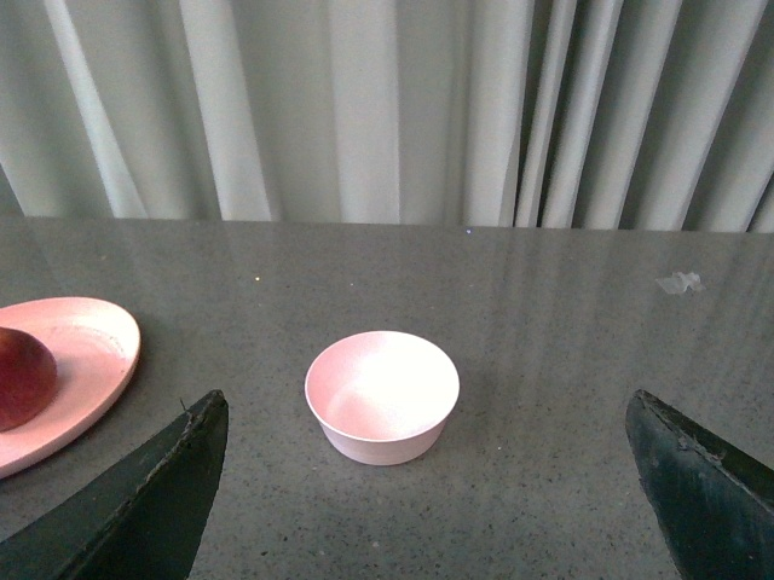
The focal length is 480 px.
Along the camera's axes (x right, y down, z forward), how many cm is the apple from the gripper's fingertips in x, in y, and in z? Make each value positive if it lies on that axis's positive side of the fingertips.
Answer:
[-30.4, 4.5, 28.9]
